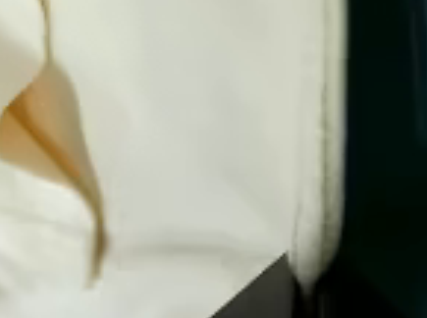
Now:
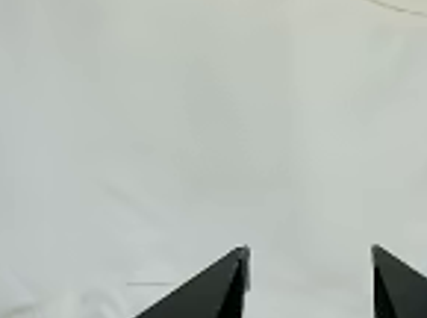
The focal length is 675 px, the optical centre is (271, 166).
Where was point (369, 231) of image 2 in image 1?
out of view
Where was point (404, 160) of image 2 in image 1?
out of view
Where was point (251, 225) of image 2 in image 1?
out of view
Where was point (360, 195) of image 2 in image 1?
out of view
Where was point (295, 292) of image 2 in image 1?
out of view
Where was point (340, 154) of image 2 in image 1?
out of view
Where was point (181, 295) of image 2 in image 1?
on the gripper
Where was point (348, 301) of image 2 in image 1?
out of view
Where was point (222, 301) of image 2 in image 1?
on the gripper
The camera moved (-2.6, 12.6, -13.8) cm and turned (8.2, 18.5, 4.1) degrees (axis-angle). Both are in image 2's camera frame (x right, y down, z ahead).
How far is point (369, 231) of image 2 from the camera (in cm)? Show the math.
Match in image 1: out of view, so can't triangulate
Depth ~ 34.6 cm
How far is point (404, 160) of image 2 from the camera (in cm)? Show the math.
Match in image 1: out of view, so can't triangulate
Depth ~ 32.8 cm
